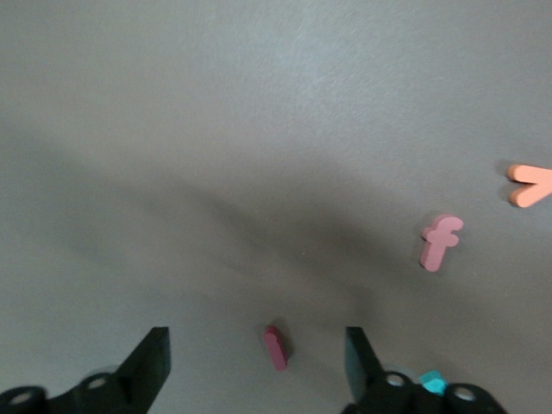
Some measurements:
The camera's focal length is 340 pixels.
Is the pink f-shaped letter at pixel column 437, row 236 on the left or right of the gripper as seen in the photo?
Right.
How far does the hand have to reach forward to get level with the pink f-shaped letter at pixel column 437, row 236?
2.3 centimetres.
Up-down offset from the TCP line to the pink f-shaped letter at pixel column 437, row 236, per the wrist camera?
4.6 centimetres up.
